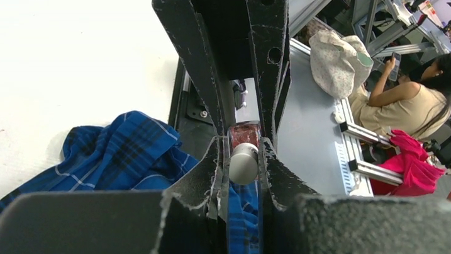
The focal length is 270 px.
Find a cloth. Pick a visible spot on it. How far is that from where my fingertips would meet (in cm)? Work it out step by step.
Where the fingertips would meet: pixel (245, 143), depth ≈ 14.9 cm
Cloth: pixel (422, 174), depth ≈ 83.9 cm
Forward = object depth - fingertip depth = 83.9 - 14.9 = 69.0 cm
Right of the fingertips ≈ 54.1 cm
Down from the fingertips ≈ 18.3 cm
Distance = √(forward² + right² + down²) = √(69.0² + 54.1² + 18.3²) = 89.6 cm
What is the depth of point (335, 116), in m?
0.834
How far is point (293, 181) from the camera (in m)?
0.086
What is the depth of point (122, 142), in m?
0.381
